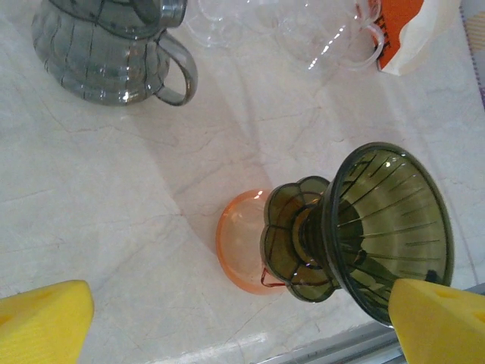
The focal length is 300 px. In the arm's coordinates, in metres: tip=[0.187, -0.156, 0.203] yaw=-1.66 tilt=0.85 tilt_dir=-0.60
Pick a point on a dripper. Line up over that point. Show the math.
Dripper: at (386, 228)
Where the gripper would land: (131, 275)
Gap right in the picture ≈ 0.152 m
Gap up in the picture ≈ 0.033 m
Picture right, in the arm's axes = (cos(yaw), sin(yaw)) = (cos(-1.66), sin(-1.66)) = (-0.089, -0.996)
Picture up, in the arm's axes = (-sin(yaw), cos(yaw)) = (0.996, -0.089)
Move = gap right * picture right + gap up * picture up = 0.152 * (-0.089, -0.996) + 0.033 * (0.996, -0.089) = (0.019, -0.154) m
New position = tip + move = (0.187, -0.156) + (0.019, -0.154) = (0.206, -0.310) m
Length of the move = sqrt(0.019^2 + (-0.154)^2) = 0.155 m
Lined up to begin with (within 0.02 m)? 0.155 >= 0.02, so no
